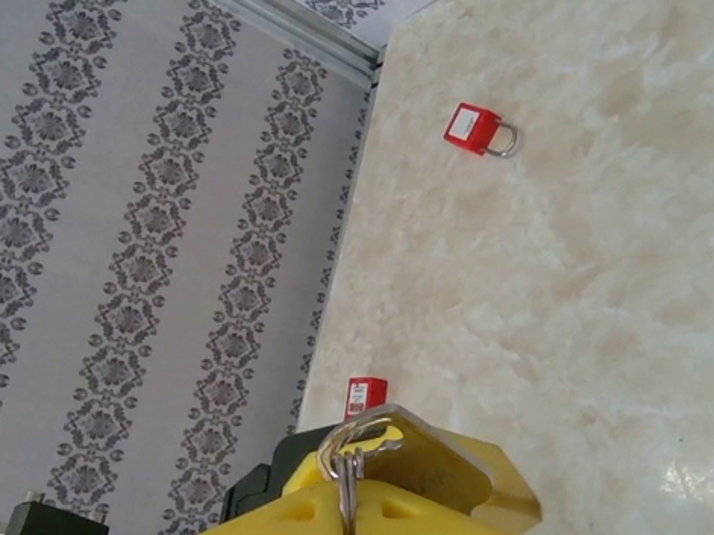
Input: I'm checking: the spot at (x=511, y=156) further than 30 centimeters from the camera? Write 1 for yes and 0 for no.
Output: 1
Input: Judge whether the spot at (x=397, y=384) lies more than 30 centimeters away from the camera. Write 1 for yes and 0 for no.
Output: 1
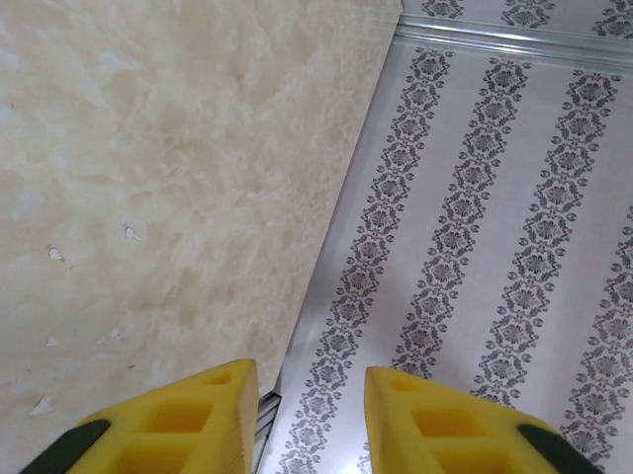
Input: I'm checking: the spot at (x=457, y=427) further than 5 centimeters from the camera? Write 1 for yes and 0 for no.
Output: 1
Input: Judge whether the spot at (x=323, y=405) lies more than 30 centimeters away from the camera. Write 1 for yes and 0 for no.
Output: 1
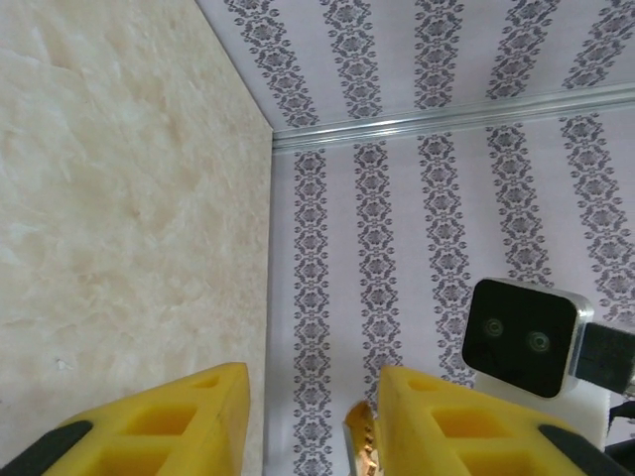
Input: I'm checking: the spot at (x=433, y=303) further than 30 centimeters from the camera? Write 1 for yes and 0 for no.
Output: 1
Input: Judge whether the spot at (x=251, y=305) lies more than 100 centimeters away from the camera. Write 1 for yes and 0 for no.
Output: 0
